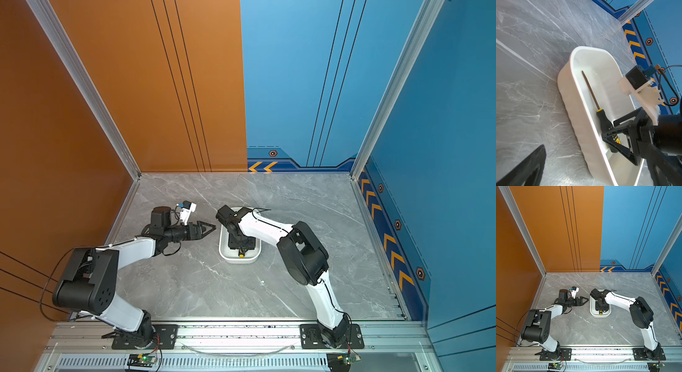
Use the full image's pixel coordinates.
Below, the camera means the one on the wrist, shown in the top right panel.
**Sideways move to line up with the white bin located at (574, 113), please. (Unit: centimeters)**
Roughly 4 cm to the left.

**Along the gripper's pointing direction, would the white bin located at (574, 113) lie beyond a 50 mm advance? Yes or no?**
yes

